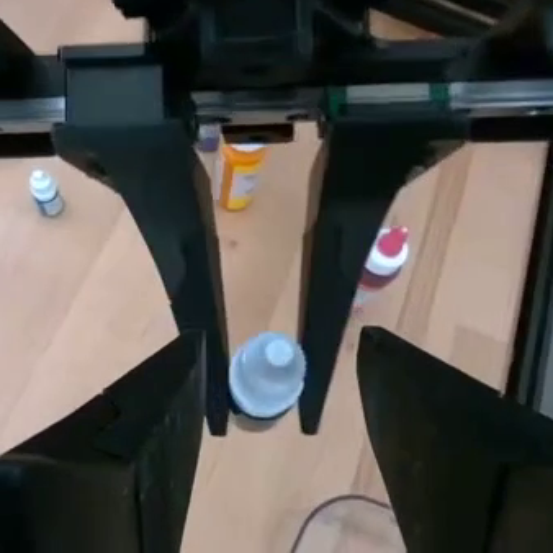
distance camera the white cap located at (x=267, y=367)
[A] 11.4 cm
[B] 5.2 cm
A
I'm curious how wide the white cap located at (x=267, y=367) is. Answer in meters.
0.017 m
